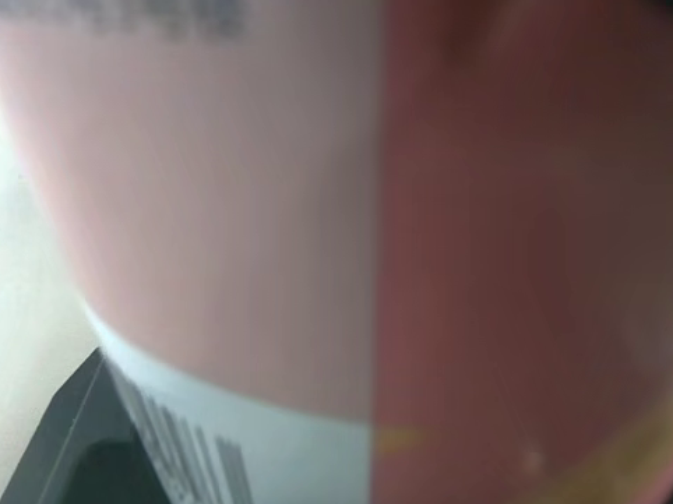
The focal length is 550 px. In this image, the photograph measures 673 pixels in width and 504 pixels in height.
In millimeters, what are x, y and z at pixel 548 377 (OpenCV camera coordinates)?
(18, 11, 48)

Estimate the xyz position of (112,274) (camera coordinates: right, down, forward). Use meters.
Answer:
(-0.022, 0.002, 0.054)

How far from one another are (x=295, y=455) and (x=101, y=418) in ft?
0.077

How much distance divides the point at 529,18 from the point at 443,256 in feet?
0.058

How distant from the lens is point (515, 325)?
0.147 feet

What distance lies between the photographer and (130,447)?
0.202 ft

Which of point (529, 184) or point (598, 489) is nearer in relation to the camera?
point (529, 184)

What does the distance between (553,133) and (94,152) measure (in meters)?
0.039

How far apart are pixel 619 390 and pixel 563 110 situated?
0.030 m

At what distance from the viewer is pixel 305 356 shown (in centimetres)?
5.0

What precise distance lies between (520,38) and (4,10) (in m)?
0.043

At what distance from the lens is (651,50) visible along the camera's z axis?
41 millimetres

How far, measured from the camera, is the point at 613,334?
0.050m

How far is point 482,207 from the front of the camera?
0.041 meters

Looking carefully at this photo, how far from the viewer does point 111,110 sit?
4.7 centimetres

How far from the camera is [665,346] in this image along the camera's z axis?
56 millimetres

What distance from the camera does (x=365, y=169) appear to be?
0.134 feet

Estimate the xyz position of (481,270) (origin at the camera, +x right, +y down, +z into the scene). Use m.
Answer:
(0.011, 0.001, 0.042)

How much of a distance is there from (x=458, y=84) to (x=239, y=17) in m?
0.017
